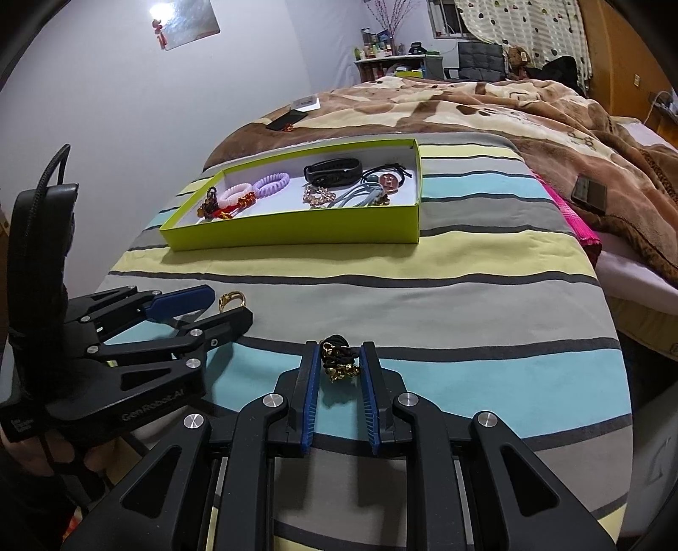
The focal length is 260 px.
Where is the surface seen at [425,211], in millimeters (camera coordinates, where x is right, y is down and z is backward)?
(74, -62, -206)

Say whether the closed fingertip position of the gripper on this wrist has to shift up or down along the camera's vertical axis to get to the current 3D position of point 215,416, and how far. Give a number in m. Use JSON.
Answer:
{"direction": "down", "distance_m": 0.040}

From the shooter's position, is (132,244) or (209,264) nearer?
(209,264)

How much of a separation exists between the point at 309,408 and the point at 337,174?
0.781 ft

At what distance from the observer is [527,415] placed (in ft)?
0.290

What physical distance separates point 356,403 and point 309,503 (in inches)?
2.20

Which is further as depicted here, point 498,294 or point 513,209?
point 513,209

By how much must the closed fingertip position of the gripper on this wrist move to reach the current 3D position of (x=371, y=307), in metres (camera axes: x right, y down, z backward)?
(0.020, -0.023, -0.026)

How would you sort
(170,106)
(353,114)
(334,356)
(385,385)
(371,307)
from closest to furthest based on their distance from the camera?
(385,385), (334,356), (371,307), (353,114), (170,106)

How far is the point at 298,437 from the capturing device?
0.064 meters

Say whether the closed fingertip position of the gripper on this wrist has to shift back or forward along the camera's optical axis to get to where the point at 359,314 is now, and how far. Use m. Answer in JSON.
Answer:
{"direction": "forward", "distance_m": 0.025}

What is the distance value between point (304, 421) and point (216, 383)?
0.320ft

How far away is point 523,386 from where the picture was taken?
3.89 inches

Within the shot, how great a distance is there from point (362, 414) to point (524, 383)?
0.278ft

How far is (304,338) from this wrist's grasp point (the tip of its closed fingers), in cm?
3.0

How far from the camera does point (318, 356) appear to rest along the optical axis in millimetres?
108

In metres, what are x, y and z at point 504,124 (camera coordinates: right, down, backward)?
(0.444, -0.427, -0.490)

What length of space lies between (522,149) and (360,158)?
41.3 cm

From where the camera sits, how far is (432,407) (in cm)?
7.1

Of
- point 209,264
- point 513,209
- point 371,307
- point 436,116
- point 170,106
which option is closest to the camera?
point 371,307

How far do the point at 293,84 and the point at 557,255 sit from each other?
6.920 feet

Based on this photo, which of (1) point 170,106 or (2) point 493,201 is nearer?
(2) point 493,201

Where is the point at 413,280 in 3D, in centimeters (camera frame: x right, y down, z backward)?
(4.9, -0.2, -16.1)

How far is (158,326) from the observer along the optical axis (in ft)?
0.615

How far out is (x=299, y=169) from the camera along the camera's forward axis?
310mm

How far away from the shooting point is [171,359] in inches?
4.25

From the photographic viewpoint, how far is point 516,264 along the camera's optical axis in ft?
0.481
